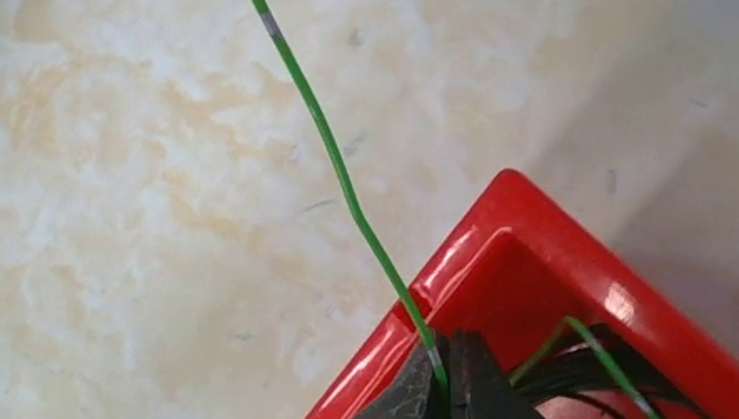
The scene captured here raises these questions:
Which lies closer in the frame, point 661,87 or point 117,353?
point 661,87

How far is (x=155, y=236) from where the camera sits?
30.0 cm

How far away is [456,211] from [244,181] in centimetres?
8.9

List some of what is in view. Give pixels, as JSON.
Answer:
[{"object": "cable", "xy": [304, 89]}]

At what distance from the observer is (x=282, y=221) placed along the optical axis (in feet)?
0.88

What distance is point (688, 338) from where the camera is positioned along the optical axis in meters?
0.12

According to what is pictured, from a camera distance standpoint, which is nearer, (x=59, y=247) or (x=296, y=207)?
(x=296, y=207)

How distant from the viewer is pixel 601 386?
0.18 metres

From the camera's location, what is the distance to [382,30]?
254mm

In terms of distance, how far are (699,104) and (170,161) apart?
0.20 metres

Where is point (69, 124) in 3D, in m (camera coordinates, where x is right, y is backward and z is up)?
(-0.128, -0.335, 0.036)

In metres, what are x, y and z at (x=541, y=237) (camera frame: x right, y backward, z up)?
(0.034, -0.138, -0.006)

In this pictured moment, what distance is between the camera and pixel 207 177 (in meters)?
0.29

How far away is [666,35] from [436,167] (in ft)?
0.27

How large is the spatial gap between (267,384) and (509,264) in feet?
0.47

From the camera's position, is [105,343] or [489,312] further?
[105,343]

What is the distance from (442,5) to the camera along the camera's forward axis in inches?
9.55

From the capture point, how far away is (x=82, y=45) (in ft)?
1.10
